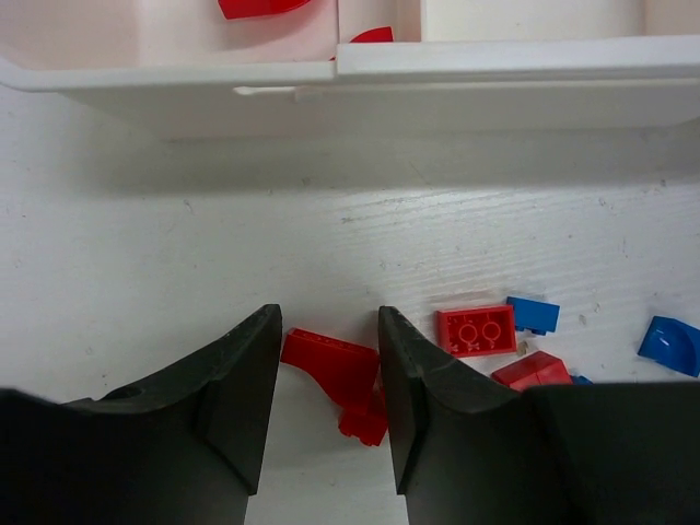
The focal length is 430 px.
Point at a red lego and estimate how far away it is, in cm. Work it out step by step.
Position in the image: (485, 330)
Endpoints: (439, 335), (514, 328)
Size in pixels = √((514 - 439)² + (335 - 328)²) = 75 px
Real size ≈ 2.5 cm
Distance = focal length × real size / size in pixels = 430 × 2.5 / 75 = 14.3 cm
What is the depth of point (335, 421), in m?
0.154
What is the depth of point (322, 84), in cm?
9.7
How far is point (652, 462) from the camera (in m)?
0.030
